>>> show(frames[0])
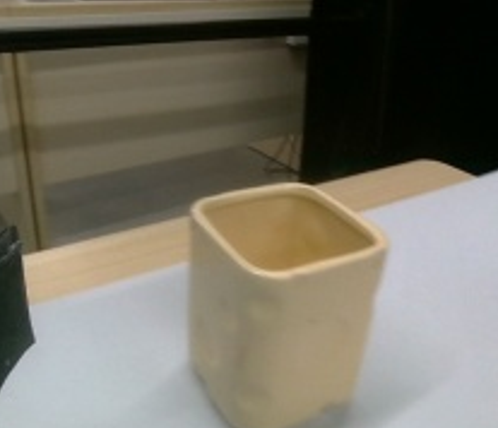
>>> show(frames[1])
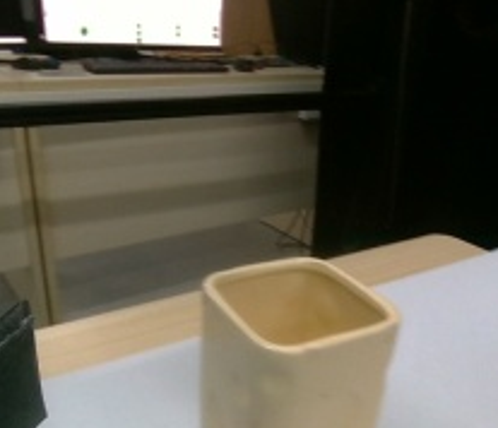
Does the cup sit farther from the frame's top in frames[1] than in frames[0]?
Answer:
yes
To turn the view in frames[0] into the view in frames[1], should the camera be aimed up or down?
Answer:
up
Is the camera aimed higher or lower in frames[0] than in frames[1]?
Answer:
lower
